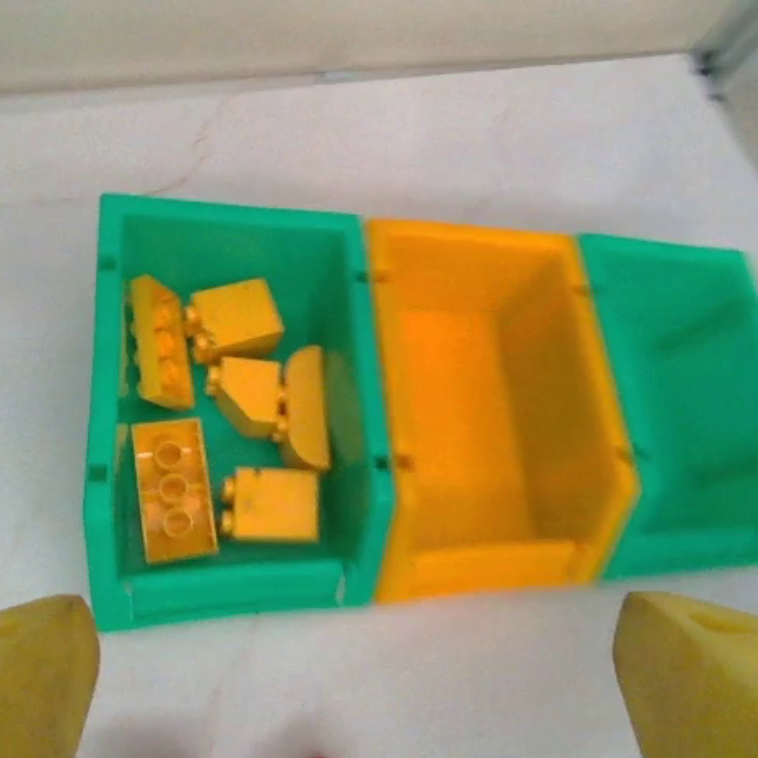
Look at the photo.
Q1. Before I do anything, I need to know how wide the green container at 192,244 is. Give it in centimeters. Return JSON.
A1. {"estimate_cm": 11.9}

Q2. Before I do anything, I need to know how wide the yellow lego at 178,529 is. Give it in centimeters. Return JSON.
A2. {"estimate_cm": 3.2}

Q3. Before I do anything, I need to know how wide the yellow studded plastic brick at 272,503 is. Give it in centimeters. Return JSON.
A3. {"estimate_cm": 4.2}

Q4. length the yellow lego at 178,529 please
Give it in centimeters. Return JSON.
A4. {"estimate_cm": 6.4}

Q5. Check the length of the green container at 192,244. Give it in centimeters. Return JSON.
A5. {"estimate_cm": 18.1}

